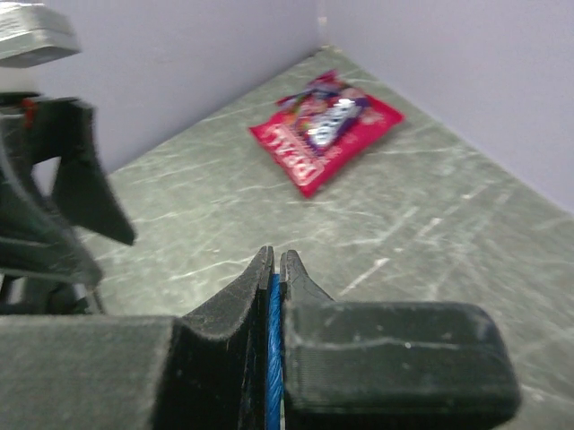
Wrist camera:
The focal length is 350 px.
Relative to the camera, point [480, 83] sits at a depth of 0.575 metres.
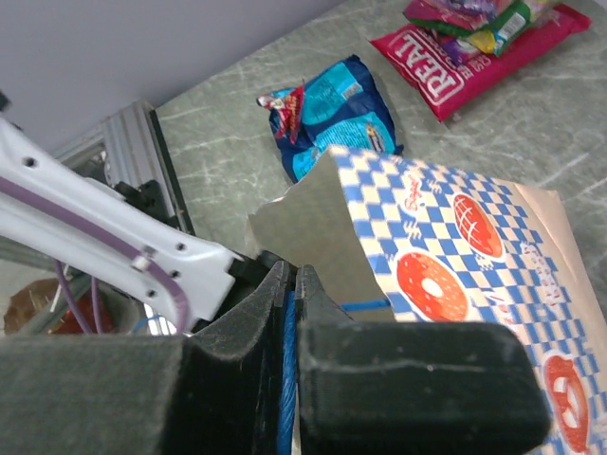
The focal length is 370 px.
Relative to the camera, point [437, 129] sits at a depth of 0.544 metres.
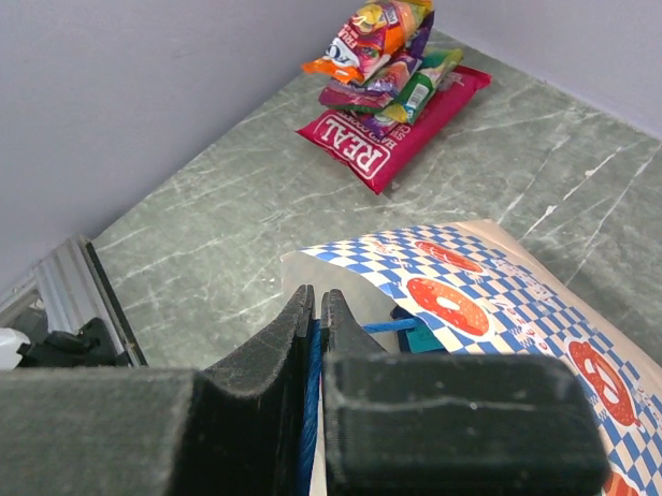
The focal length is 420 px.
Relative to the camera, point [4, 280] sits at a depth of 0.734 metres.
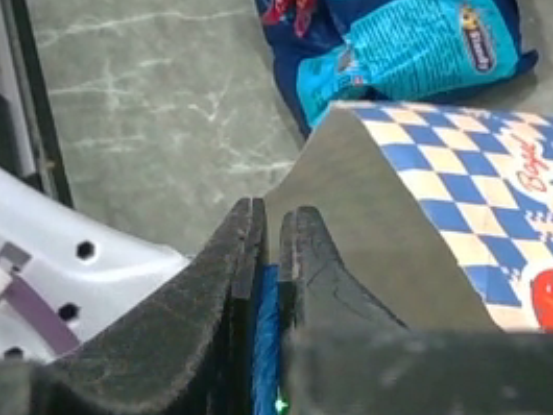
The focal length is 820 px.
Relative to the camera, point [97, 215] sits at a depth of 0.599 metres.
